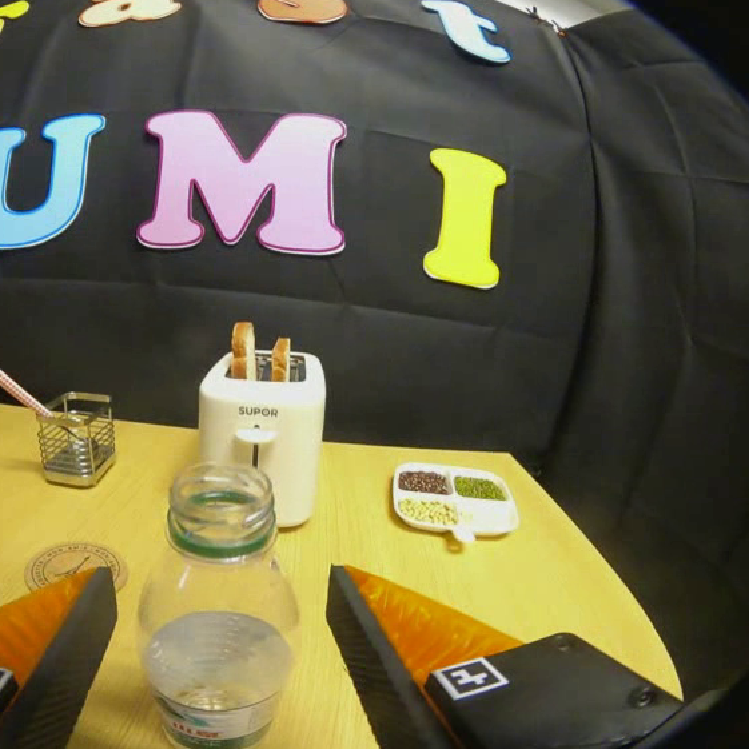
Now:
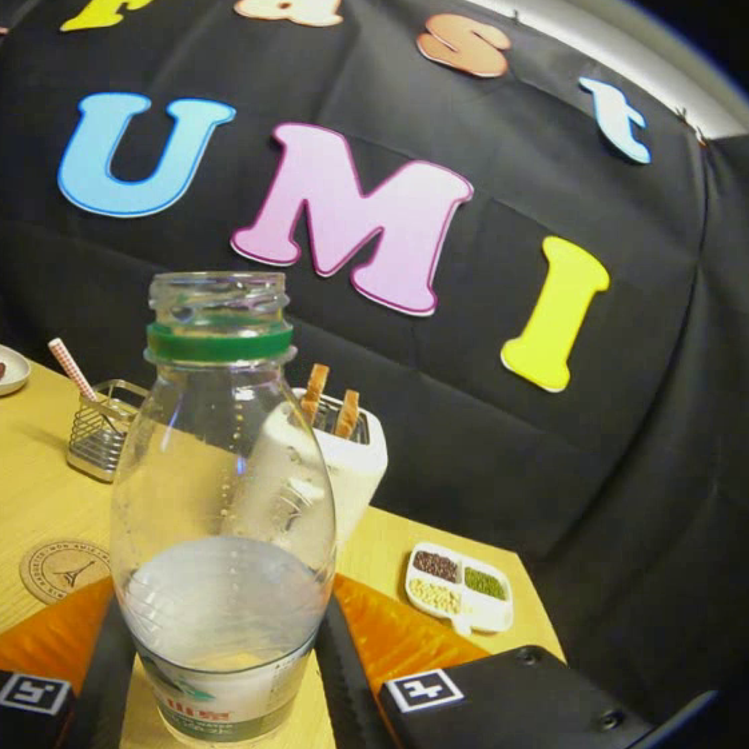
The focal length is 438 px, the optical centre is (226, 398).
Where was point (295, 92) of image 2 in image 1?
[156, 85]
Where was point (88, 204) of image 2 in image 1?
out of view
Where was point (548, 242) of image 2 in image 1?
[435, 155]
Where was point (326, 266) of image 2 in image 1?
[230, 234]
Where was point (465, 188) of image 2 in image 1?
[339, 128]
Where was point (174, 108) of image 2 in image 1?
[48, 131]
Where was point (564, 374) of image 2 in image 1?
[492, 269]
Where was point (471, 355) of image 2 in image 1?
[396, 276]
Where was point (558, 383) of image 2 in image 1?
[490, 279]
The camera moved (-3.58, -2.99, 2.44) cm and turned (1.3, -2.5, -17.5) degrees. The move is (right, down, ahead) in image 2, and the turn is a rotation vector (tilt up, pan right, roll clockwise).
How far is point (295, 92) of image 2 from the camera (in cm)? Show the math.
Match in image 1: (156, 85)
Lens distortion: too large to triangulate
Depth ≈ 59.8 cm
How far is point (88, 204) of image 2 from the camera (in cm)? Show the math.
Match in image 1: out of view, so can't triangulate
Depth ≈ 72.2 cm
